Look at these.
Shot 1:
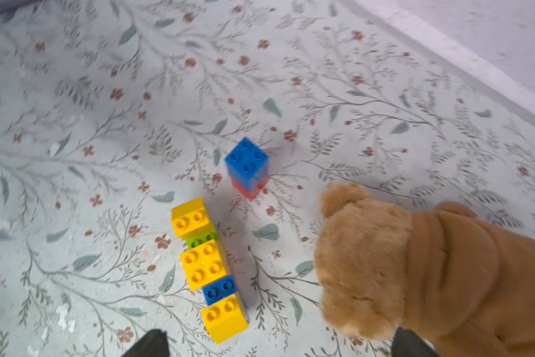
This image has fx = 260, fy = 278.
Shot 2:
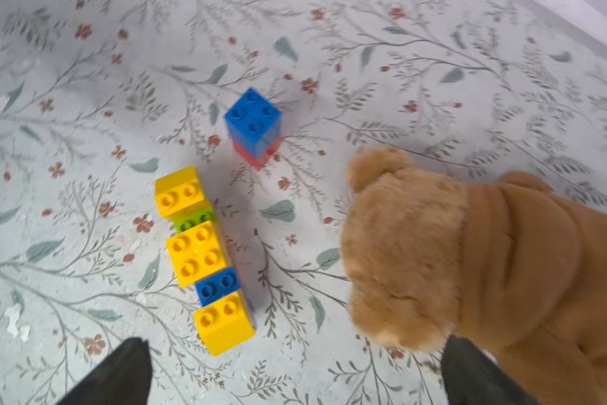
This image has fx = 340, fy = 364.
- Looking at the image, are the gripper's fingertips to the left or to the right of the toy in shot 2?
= left
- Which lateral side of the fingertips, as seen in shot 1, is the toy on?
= right
